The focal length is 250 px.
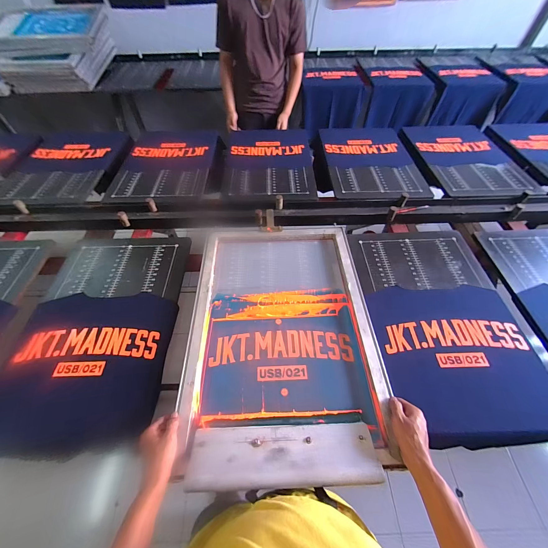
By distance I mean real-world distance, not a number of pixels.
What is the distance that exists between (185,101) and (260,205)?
4.517 feet

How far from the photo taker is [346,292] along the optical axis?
713mm

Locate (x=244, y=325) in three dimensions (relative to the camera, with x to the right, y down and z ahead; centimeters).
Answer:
(-7.8, 13.8, 66.3)

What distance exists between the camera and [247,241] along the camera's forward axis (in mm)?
832

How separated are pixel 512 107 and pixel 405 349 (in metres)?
1.969

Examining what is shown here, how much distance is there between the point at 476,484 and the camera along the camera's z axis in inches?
45.18

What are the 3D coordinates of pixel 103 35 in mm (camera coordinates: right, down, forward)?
(-1049, -1465, 1525)

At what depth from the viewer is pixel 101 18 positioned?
148.1 centimetres

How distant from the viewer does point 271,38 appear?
1240 millimetres

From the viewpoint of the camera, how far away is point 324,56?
6.008ft

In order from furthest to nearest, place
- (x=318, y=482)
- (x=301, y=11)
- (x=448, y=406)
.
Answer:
(x=301, y=11) → (x=448, y=406) → (x=318, y=482)

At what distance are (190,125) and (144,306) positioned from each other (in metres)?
1.721

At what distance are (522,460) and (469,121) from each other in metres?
1.921

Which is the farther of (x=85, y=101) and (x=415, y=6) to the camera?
(x=85, y=101)

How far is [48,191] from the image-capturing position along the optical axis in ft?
3.385

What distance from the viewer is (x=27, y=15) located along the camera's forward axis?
4.830 feet

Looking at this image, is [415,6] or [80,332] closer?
[80,332]

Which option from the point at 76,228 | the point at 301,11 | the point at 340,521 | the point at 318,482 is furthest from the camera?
the point at 301,11

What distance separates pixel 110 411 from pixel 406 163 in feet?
4.549

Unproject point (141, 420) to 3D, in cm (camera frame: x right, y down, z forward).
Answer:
(-30.7, 33.8, 57.6)

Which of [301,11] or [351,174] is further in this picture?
[301,11]

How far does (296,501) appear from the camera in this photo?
1.214ft

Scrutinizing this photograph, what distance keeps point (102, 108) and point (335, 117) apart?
176.0 cm
